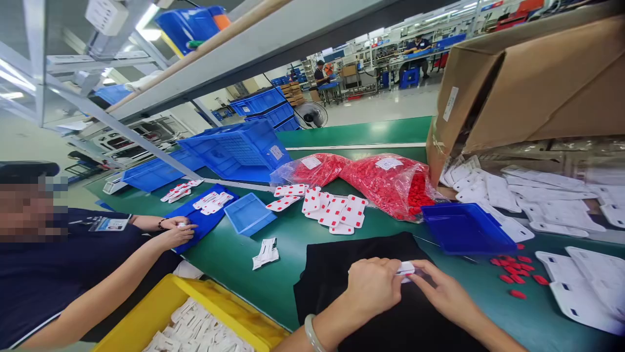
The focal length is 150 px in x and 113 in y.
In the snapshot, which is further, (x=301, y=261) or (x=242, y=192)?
(x=242, y=192)

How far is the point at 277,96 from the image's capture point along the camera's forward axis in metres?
1.514

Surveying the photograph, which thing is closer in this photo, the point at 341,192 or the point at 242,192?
the point at 341,192

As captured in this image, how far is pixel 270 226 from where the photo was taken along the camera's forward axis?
1.794 ft

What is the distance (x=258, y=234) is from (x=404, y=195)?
0.495m

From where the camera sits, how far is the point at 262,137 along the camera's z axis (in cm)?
61.0

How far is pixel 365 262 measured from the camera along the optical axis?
0.292 meters

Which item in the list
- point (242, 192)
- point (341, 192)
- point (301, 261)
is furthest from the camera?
point (242, 192)

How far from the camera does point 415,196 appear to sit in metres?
0.480

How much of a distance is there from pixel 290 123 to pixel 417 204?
166.4 centimetres

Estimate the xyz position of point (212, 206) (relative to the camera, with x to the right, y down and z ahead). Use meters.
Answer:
(-0.483, 0.184, 0.714)

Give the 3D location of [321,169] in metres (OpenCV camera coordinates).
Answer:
(0.027, -0.041, 0.651)

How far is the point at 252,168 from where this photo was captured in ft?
3.447

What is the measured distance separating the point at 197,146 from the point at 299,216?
0.751m

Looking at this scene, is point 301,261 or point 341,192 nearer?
point 301,261

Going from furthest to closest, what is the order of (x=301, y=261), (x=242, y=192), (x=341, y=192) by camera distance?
(x=242, y=192)
(x=341, y=192)
(x=301, y=261)

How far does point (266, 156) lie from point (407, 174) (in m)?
0.504

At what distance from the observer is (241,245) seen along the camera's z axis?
51.9 centimetres

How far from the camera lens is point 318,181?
655 millimetres

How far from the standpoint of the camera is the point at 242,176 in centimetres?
102.5

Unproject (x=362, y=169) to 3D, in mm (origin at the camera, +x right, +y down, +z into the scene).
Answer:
(168, -35, 539)

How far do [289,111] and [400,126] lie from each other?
527.9 cm

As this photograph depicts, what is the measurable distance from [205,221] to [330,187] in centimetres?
58.2
